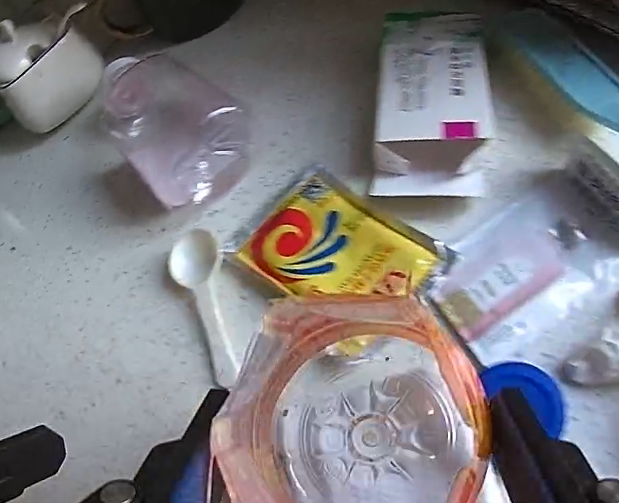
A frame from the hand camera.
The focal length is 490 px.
Which is farther out, pixel (x=86, y=456) or pixel (x=270, y=162)?
a: pixel (x=270, y=162) b: pixel (x=86, y=456)
a

Estimate how far pixel (x=261, y=268) lies from pixel (x=86, y=456) in the physical scene.
a: 72 millimeters b: 133 millimeters
b

Depth of pixel (x=131, y=227) from the viewer?
a: 271 millimeters b: 529 millimeters c: 2028 millimeters d: 1036 millimeters
a

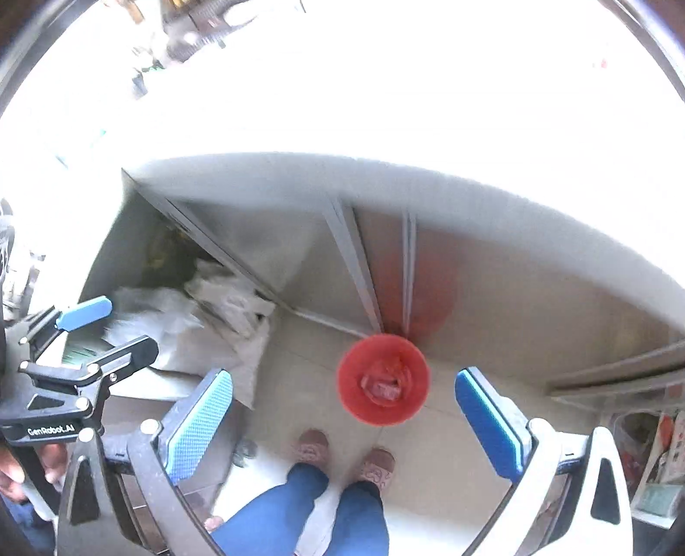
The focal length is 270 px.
Which is farther out, pixel (x=290, y=447) or pixel (x=429, y=324)?
a: pixel (x=290, y=447) b: pixel (x=429, y=324)
a

Estimate how far pixel (x=429, y=324) lies from pixel (x=274, y=482) in the physical scene.
a: 1457 millimeters b: 747 millimeters
b

Depth of pixel (x=250, y=399) from the viewer?
a: 1465 millimeters b: 680 millimeters c: 6810 millimeters d: 3159 millimeters
b

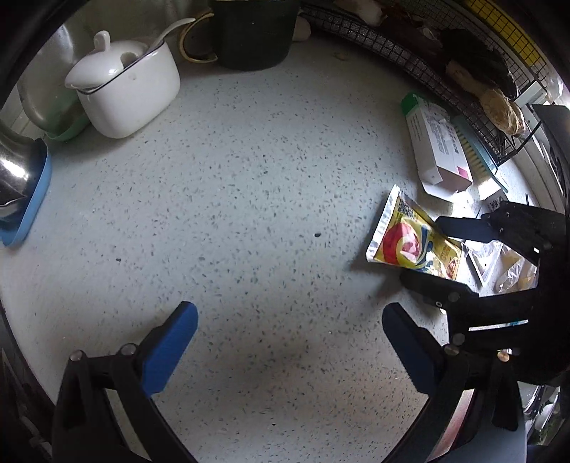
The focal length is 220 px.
Which is farther out, pixel (x=159, y=291) or pixel (x=469, y=270)?
a: pixel (x=469, y=270) b: pixel (x=159, y=291)
a

Estimate how far pixel (x=368, y=182) lies from pixel (x=278, y=281) in the physical scene.
a: 96 millimeters b: 138 millimeters c: 47 millimeters d: 67 millimeters
a

Depth of pixel (x=368, y=182) from the viewer?
a: 150 millimeters b: 105 millimeters
a

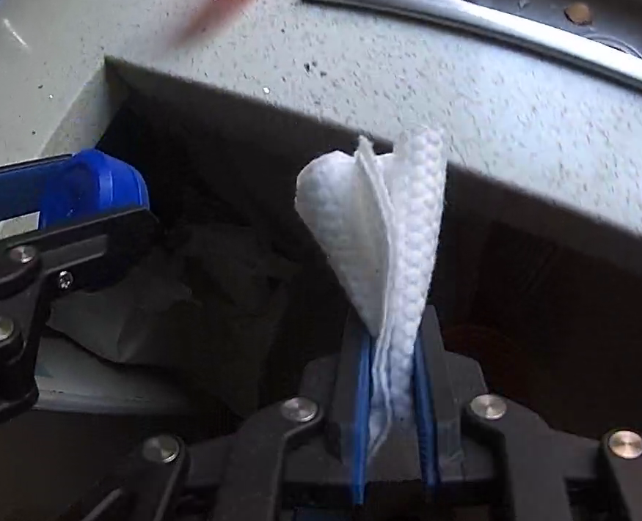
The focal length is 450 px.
Which is farther out, pixel (x=417, y=305) or pixel (x=204, y=344)?
a: pixel (x=204, y=344) b: pixel (x=417, y=305)
a

Estimate how far pixel (x=544, y=364) lies from pixel (x=204, y=344) in the physical scene.
a: 983 millimeters b: 659 millimeters
b

Depth of pixel (x=219, y=362) from the viewer?
a: 430 millimeters b: 218 millimeters c: 1681 millimeters d: 850 millimeters
d

